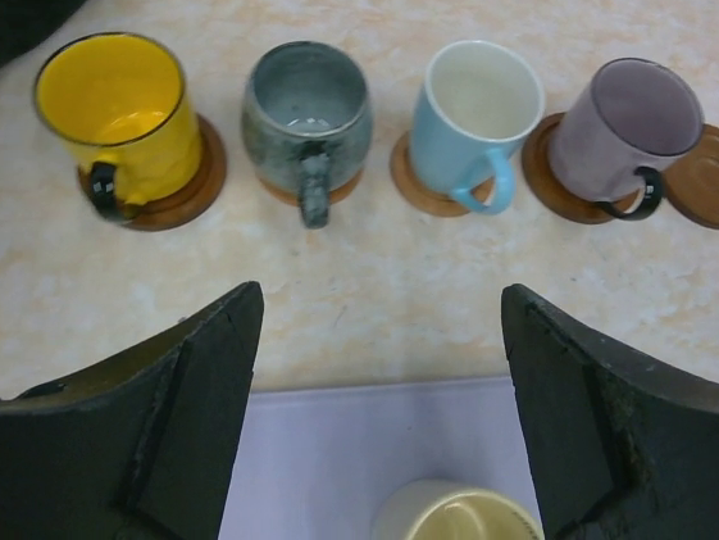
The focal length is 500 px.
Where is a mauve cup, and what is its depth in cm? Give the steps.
Pixel: (636, 119)
Edges: (586, 199), (668, 69)
Apparent size = √((668 - 586)² + (199 - 69)²) = 154 px
True size ≈ 11.6 cm
Distance = focal length · true size / apparent size = 500 · 11.6 / 154 = 37.7 cm
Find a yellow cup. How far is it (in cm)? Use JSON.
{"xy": [109, 91], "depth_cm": 34.3}
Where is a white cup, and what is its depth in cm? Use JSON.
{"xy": [428, 508], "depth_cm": 23.9}
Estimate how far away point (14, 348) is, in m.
0.328
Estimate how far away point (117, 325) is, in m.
0.344
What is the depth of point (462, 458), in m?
0.340
